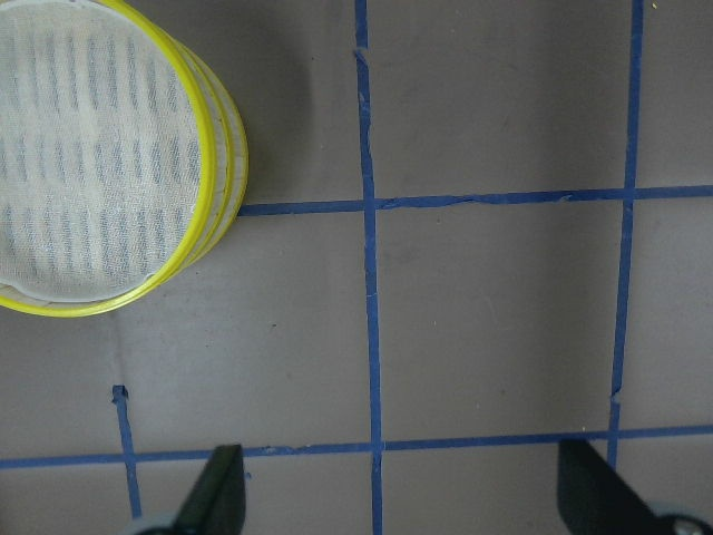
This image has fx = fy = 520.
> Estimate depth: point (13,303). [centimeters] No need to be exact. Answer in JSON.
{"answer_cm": 36}
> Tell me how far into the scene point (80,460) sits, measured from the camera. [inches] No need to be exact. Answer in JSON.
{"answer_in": 20}
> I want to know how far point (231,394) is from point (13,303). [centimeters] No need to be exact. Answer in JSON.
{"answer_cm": 21}
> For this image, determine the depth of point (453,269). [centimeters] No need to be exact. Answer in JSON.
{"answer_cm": 48}
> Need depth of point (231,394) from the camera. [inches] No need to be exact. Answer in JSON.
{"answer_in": 20}
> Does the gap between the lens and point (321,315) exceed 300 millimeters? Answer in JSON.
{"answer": true}
